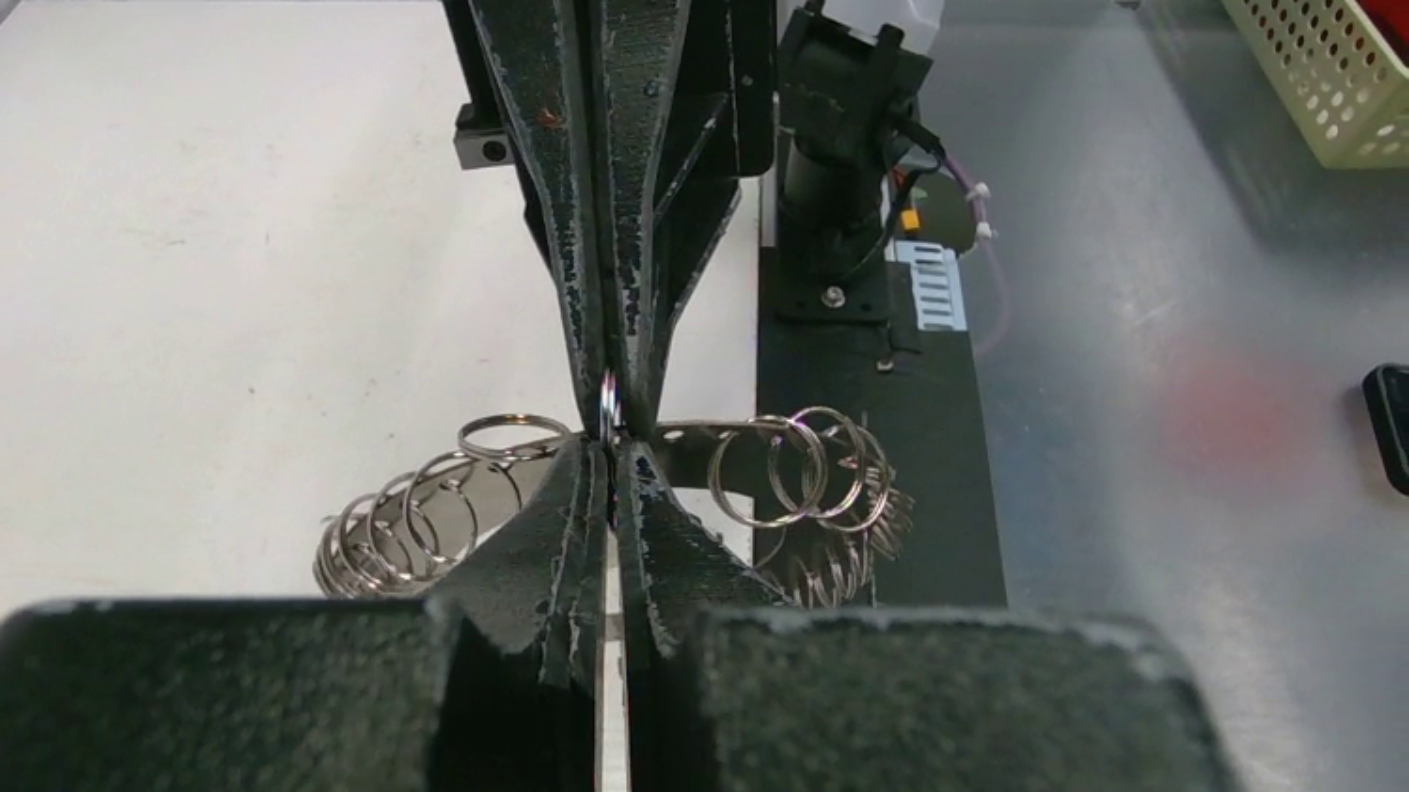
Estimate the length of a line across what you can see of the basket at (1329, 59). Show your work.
True size: about 7.4 cm
Edges: (1261, 64), (1357, 4)
Size in the image = sqrt((1357 - 1261)^2 + (64 - 4)^2) = 113 px
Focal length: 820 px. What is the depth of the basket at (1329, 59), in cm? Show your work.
Distance = focal length * true size / size in the image = 820 * 7.4 / 113 = 53.7 cm
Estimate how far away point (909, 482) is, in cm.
44.0
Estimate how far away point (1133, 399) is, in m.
0.468
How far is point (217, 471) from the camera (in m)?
0.450
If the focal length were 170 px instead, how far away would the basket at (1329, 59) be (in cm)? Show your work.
Distance = focal length * true size / size in the image = 170 * 7.4 / 113 = 11.1 cm
